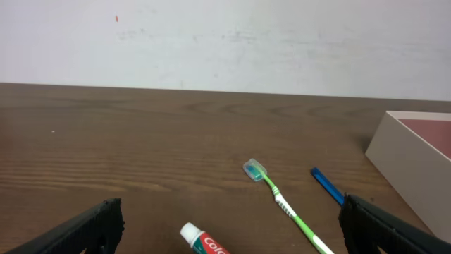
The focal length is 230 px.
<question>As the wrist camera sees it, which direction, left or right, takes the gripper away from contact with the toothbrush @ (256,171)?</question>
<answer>Left</answer>
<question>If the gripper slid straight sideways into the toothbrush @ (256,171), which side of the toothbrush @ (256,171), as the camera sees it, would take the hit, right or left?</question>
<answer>Left</answer>
